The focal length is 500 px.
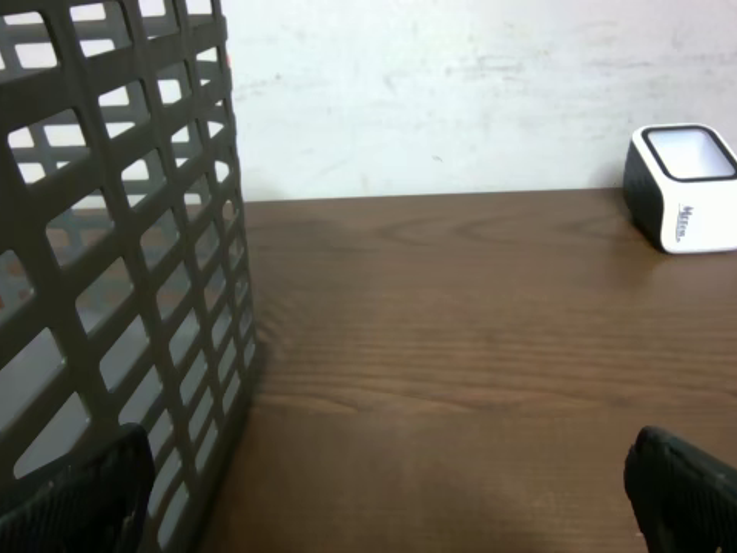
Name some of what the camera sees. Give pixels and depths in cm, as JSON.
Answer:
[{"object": "basket wall", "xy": [122, 231], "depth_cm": 16.9}]

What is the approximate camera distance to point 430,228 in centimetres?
53.0

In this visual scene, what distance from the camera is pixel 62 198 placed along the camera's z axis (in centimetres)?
14.0

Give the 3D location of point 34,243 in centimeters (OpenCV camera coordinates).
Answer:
(-8.6, -0.9, 13.1)

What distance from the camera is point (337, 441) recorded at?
302mm

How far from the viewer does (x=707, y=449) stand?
0.900 ft

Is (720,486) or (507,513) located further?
(507,513)

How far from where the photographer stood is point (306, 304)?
1.406 ft

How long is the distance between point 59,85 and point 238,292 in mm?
178

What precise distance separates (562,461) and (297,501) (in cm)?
15.0

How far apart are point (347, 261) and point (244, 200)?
210mm

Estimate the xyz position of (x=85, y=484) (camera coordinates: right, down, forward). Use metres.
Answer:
(-0.045, 0.033, 0.080)

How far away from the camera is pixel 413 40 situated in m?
0.519

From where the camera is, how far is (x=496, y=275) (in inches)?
17.51

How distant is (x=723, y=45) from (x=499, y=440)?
1.610 ft

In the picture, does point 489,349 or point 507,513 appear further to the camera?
point 489,349

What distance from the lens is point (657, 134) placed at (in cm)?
47.7

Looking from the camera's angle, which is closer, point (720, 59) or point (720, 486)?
point (720, 486)
